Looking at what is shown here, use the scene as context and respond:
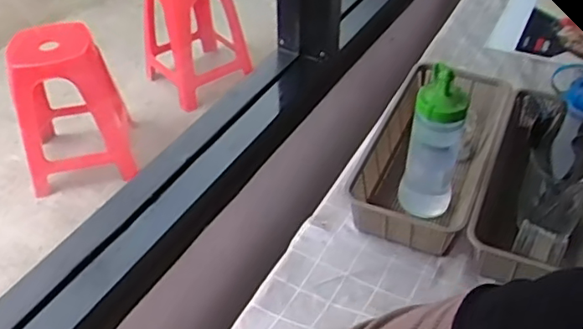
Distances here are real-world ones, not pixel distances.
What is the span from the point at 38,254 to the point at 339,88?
115.2 cm

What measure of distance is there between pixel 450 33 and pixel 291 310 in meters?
0.76

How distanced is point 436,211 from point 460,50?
0.47 m

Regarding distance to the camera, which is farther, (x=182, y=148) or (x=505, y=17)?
(x=505, y=17)

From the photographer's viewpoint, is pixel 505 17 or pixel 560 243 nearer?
pixel 560 243

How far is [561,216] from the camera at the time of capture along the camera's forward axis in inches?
29.81

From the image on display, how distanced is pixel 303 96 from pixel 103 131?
1.18 m

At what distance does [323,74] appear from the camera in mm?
1060

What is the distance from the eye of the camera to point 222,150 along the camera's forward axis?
0.86 m

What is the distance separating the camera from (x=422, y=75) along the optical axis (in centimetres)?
97.3

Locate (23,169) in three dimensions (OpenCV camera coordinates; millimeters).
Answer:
(-902, 15, 2042)

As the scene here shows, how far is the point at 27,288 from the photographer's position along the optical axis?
2.266 feet

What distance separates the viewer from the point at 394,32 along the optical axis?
1317 millimetres

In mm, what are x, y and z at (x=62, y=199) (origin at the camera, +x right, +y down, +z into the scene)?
(-735, 112, 1951)

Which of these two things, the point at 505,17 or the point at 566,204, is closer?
the point at 566,204

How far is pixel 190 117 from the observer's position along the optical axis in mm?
2382

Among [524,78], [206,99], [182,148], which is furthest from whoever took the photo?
[206,99]

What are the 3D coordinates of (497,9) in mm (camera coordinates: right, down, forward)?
(449, -337, 1326)

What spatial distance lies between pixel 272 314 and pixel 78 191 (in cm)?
143.2

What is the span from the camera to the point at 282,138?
3.292 feet

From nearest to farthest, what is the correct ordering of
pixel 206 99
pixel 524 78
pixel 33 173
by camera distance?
pixel 524 78, pixel 33 173, pixel 206 99

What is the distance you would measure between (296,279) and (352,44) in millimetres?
550

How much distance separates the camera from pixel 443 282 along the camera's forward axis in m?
0.72
